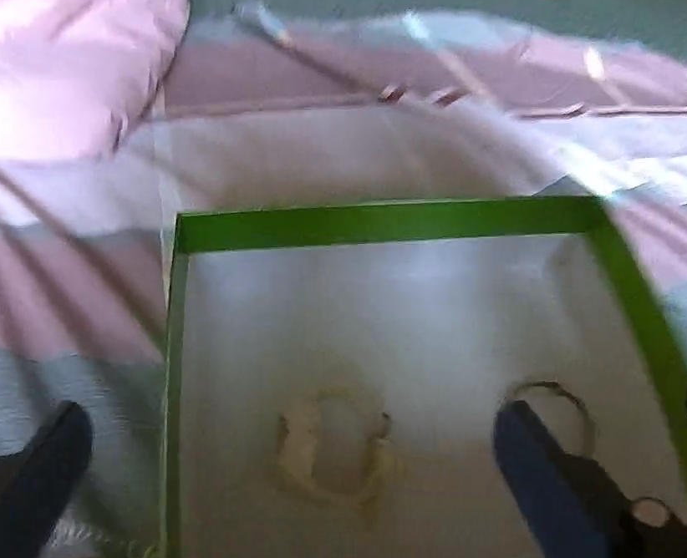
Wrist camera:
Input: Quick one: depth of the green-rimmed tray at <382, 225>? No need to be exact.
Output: 307 millimeters
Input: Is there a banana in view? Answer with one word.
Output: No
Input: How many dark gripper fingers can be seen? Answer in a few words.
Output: Two fingers
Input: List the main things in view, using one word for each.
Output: Tray, bedding, cushion, bands, gripper
